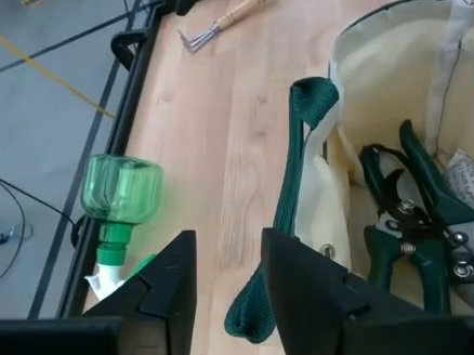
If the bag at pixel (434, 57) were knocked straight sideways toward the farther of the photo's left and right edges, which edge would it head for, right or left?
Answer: left
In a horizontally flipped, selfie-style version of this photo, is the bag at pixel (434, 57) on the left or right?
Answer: left
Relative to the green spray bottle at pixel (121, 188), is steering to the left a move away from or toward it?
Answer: toward
